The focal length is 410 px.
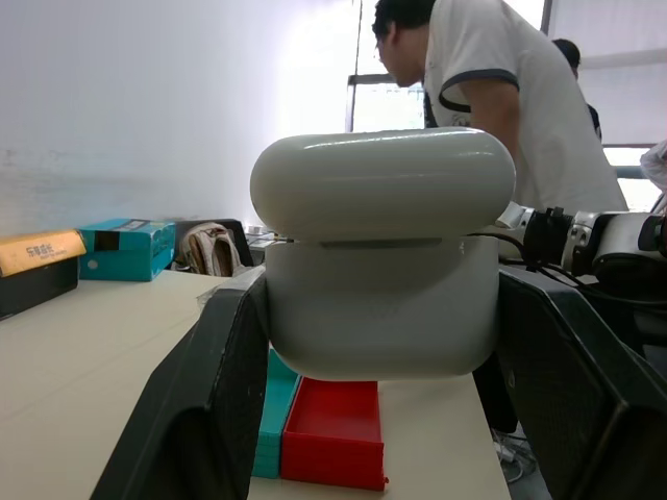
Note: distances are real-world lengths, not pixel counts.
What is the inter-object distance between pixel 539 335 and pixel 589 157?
88.1 centimetres

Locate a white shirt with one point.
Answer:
(558, 115)

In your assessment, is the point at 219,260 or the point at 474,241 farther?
the point at 219,260

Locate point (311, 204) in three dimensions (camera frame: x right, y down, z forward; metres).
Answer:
(-0.003, -0.009, 0.075)

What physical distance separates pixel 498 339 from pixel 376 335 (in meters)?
0.03

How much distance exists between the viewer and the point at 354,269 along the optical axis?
85 millimetres

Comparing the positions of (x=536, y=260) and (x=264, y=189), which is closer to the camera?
(x=264, y=189)

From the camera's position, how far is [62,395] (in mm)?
392

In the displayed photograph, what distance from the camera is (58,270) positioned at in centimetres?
70.1

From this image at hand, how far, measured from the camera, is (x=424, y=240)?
8.4 cm

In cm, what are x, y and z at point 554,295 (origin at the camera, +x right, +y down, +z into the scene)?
(4.0, 0.7, 7.3)

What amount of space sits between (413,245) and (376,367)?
0.03 metres

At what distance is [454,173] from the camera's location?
0.236 feet

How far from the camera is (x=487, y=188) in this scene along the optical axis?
0.07 metres

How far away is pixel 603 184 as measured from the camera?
30.93 inches

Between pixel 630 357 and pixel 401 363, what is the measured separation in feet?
0.13

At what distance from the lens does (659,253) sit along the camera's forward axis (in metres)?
0.32

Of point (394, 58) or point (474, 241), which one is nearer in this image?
point (474, 241)
